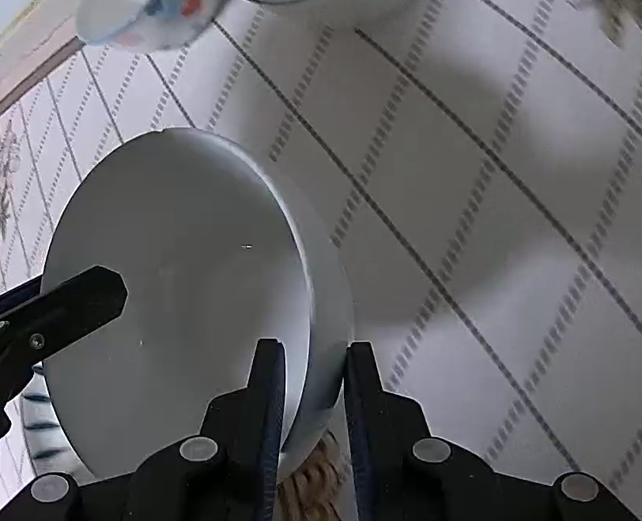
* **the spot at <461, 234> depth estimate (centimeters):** 21.1
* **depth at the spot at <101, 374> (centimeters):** 15.8
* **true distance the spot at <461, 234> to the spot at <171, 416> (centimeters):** 14.2
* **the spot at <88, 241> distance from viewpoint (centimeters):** 15.0
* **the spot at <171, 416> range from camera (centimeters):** 16.0
